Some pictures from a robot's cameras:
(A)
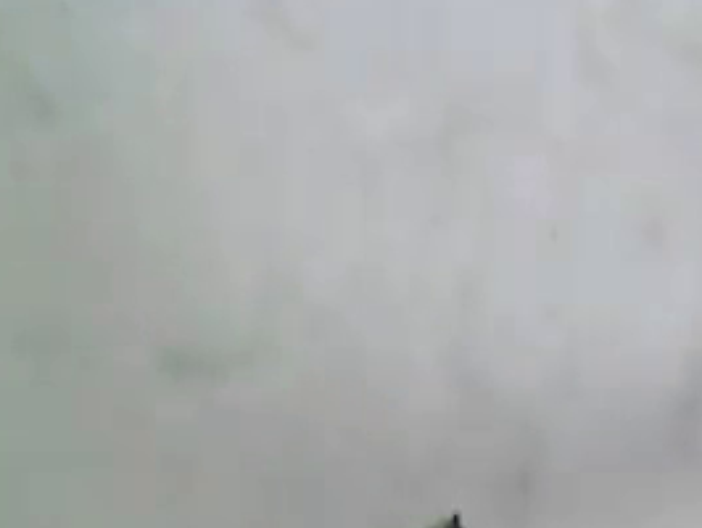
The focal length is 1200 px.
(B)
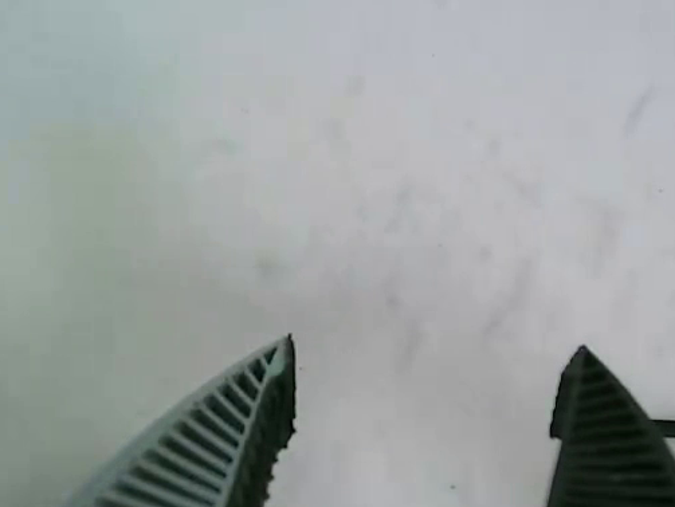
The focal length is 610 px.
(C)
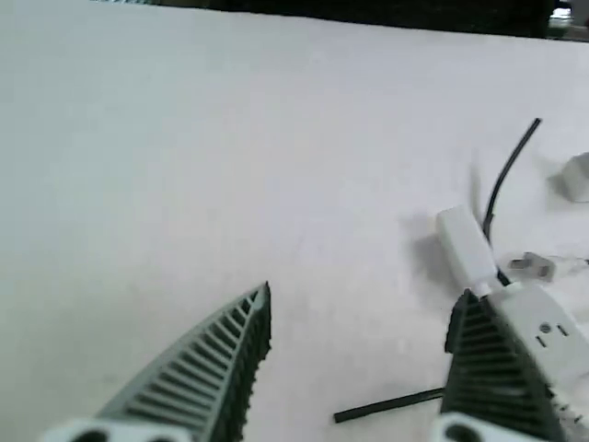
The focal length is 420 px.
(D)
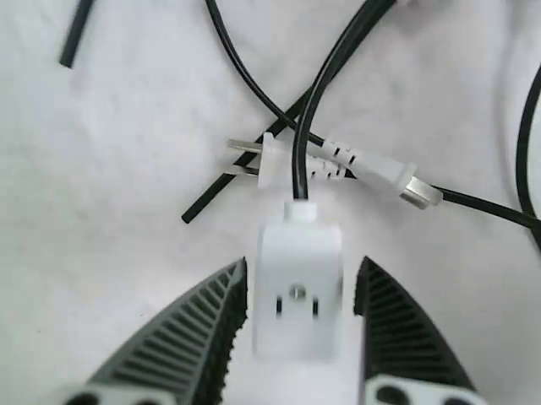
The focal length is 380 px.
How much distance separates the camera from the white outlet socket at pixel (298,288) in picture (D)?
That's 12.3cm.
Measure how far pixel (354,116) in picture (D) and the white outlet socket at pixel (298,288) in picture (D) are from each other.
They're about 7.7cm apart.
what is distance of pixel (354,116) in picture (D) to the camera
I'd say 15.9cm.
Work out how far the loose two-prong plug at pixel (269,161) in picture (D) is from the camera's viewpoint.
16.2cm or so.
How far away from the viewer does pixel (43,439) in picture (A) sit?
16.5cm from the camera.
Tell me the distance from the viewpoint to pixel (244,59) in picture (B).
Pixel (244,59) in picture (B) sits about 19.7cm away.
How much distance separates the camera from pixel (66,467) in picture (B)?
Approximately 16.7cm.
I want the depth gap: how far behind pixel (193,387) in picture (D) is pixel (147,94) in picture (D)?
7.6cm, approximately.
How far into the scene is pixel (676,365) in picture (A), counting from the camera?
Estimated at 14.8cm.
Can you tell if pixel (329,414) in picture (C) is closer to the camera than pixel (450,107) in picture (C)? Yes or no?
yes
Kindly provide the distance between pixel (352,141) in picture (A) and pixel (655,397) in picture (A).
Roughly 5.2cm in a straight line.
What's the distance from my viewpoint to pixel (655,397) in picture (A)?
14.8cm or so.
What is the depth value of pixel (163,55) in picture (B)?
That's 19.9cm.
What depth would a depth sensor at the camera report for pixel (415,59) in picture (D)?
It's about 15.0cm away.
